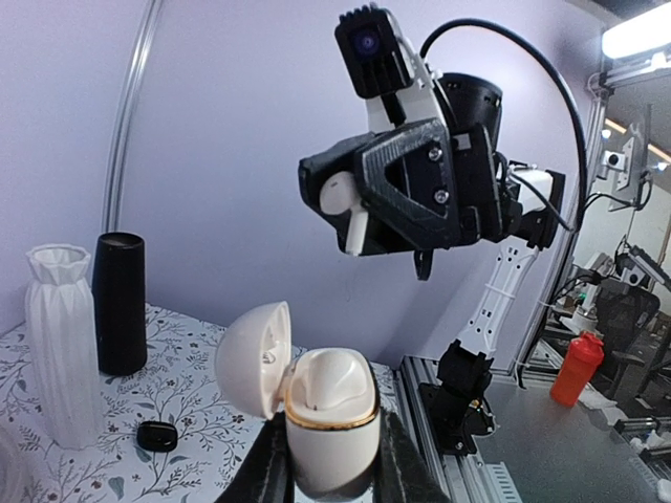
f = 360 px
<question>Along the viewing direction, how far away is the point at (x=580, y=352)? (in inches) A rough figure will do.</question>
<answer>25 in</answer>
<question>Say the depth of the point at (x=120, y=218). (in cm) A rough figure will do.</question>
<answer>74 cm</answer>
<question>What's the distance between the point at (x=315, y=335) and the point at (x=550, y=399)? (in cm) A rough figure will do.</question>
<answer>58 cm</answer>
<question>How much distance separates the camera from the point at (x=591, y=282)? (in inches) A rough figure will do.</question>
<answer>27 in</answer>
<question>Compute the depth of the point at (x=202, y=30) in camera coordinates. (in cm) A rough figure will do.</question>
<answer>64 cm</answer>
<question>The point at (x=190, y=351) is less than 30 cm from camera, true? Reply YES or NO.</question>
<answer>NO</answer>
